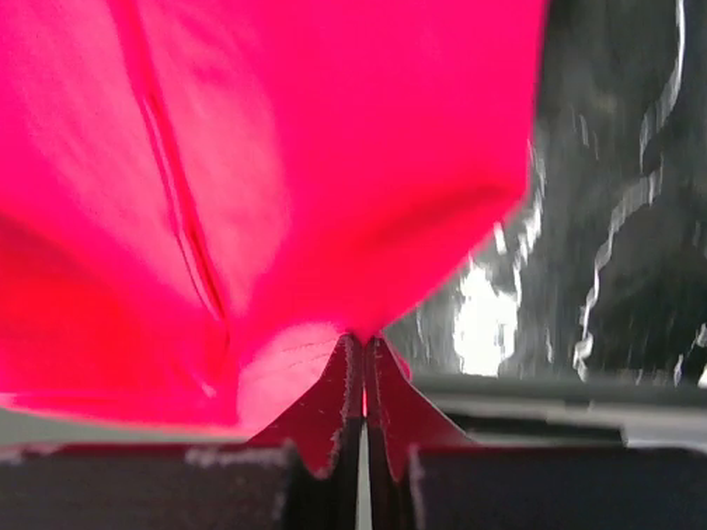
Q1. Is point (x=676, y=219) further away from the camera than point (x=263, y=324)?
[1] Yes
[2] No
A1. 2

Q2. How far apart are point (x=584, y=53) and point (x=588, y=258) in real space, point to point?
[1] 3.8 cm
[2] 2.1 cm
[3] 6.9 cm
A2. 3

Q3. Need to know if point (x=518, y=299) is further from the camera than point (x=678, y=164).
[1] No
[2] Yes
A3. 2

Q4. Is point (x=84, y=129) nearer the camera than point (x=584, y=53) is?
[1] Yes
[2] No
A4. 2

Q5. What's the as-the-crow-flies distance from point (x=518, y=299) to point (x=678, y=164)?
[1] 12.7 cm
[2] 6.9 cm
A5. 2

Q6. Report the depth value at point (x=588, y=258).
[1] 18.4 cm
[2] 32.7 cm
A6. 1

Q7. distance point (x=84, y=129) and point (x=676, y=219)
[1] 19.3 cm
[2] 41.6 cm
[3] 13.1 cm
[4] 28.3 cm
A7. 1

